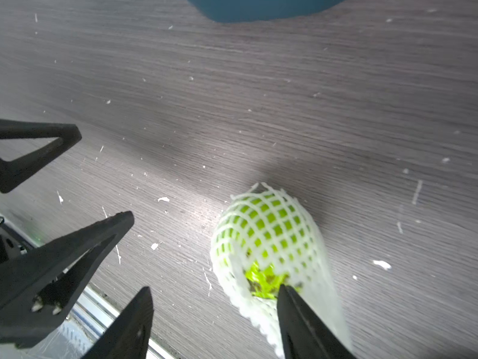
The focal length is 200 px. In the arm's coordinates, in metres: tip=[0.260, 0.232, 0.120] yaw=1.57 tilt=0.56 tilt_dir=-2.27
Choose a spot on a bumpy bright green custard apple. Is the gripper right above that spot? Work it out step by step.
Bumpy bright green custard apple: at (267, 249)
Spot straight below the gripper: (247, 257)
Error right in the picture ≈ 0.011 m
Error up in the picture ≈ 0.004 m
Picture right, in the arm's axes = (cos(yaw), sin(yaw)) = (cos(1.57), sin(1.57)) = (0.001, 1.000)
Picture up, in the arm's axes = (-sin(yaw), cos(yaw)) = (-1.000, 0.001)
Move = error right × picture right + error up × picture up = 0.011 × (0.001, 1.000) + 0.004 × (-1.000, 0.001) = (-0.004, 0.011) m
Goal = tip + move = (0.260, 0.232) + (-0.004, 0.011) = (0.256, 0.243) m
Length of the move = √((-0.004)² + 0.011²) = 0.012 m
Lined up (within 0.02 m)? 0.012 < 0.02, so yes
